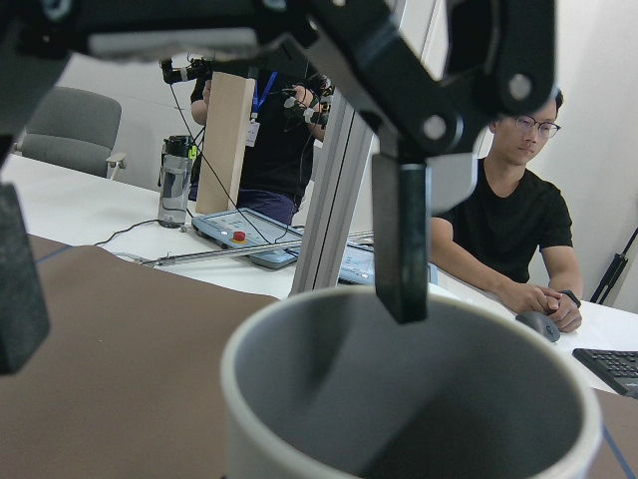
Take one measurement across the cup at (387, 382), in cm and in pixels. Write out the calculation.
True span ≈ 8.9 cm
Edge pixels: (222, 382), (582, 382)
Span in pixels = 582 - 222 = 360 px
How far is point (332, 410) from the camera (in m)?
0.158
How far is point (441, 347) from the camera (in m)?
0.150
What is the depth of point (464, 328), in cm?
14.7
